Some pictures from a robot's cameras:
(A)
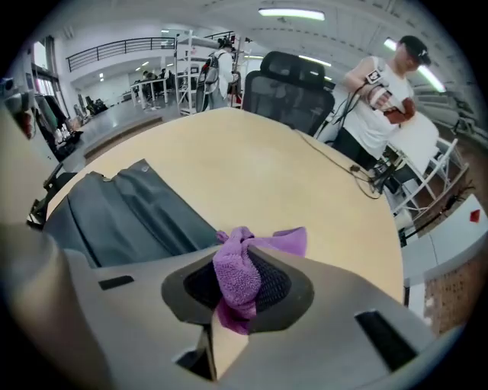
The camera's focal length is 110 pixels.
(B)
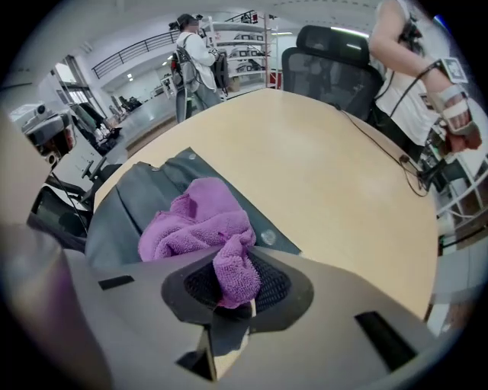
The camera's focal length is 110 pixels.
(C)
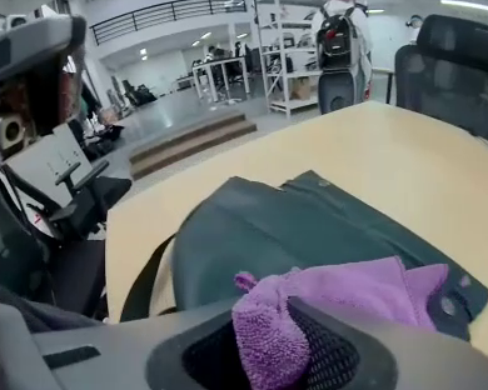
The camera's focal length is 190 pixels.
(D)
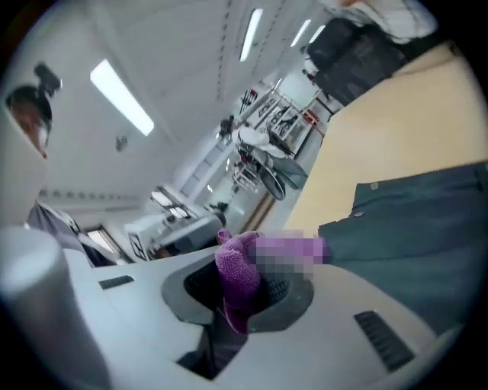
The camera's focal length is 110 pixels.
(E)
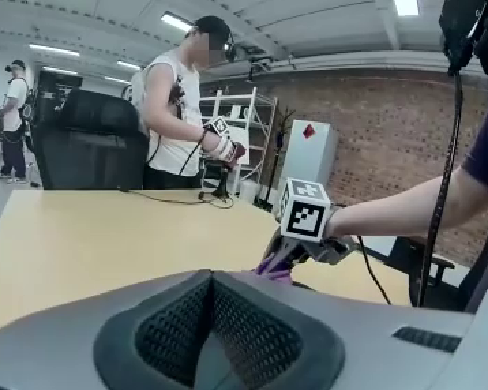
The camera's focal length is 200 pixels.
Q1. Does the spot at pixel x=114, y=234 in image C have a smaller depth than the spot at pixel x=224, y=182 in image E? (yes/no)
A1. Yes.

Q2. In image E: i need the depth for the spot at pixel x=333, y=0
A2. 1729 millimetres.

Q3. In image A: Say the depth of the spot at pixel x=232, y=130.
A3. 380 millimetres.

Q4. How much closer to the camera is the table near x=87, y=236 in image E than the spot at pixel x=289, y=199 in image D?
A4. 1695 millimetres.

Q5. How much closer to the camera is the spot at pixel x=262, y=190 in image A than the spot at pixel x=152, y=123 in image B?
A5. 1717 millimetres.

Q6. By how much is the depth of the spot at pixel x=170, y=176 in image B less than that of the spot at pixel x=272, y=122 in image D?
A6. 2726 millimetres.

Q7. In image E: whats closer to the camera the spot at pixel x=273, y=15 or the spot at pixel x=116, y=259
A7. The spot at pixel x=116, y=259.

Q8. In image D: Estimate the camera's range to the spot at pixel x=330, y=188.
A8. 296 millimetres.

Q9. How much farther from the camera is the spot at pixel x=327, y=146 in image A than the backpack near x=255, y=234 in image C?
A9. 198 millimetres.

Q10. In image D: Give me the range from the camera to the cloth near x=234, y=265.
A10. 73 millimetres.

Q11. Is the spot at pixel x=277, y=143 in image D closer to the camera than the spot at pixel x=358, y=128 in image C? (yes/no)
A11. No.

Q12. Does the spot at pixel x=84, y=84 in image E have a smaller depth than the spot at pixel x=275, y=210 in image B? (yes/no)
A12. No.

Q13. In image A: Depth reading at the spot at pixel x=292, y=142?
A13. 368 millimetres.

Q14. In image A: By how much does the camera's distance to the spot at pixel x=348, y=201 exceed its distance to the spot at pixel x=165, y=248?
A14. 95 millimetres.

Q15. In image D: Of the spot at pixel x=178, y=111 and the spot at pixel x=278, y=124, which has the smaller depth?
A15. The spot at pixel x=178, y=111.

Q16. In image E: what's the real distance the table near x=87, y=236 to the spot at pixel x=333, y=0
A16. 3031 millimetres.

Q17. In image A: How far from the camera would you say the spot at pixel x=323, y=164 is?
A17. 311 millimetres.

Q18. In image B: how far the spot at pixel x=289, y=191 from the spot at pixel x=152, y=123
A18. 3092 millimetres.

